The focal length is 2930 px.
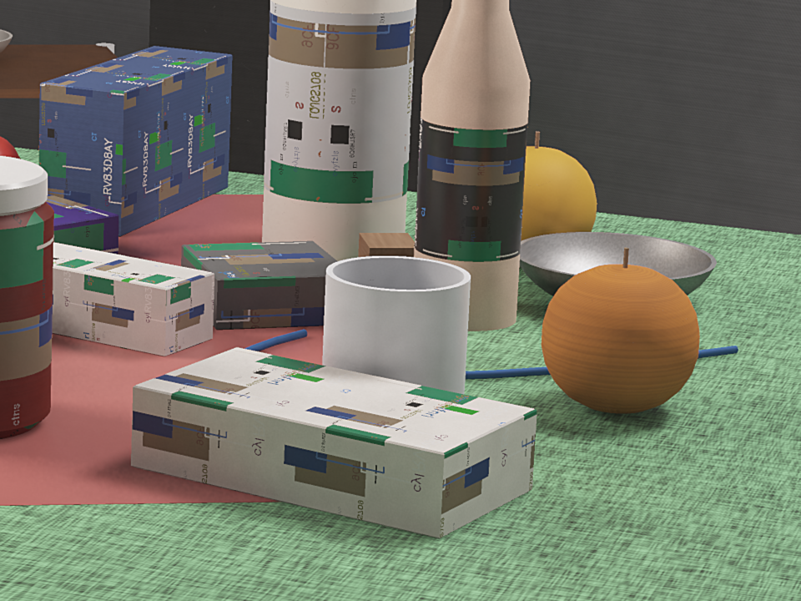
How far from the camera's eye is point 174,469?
1362mm

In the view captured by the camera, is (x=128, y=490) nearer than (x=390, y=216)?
Yes

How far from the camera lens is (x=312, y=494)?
1.325 meters

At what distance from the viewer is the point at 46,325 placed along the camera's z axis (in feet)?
4.634

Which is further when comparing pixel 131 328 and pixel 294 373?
pixel 131 328

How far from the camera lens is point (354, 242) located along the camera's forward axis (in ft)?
5.802

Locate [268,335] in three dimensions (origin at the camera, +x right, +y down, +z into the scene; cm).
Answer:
(-7.3, 1.9, 161.3)

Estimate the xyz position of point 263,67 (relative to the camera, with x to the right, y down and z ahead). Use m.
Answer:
(-0.170, -0.288, 3.626)

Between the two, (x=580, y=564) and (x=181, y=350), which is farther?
(x=181, y=350)

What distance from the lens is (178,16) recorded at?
3.644m

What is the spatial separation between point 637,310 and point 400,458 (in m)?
0.213

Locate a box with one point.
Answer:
[335, 441]

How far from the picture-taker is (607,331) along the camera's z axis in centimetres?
146.0

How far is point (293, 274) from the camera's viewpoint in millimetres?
1630

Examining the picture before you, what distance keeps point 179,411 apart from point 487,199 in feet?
1.078

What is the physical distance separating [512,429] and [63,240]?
0.477 m

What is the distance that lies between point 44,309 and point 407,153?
0.429 metres

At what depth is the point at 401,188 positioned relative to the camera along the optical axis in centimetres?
178.5
